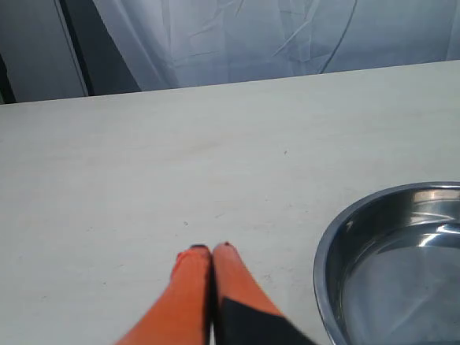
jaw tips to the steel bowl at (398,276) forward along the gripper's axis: 6.8 inches.
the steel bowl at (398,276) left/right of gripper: Right.
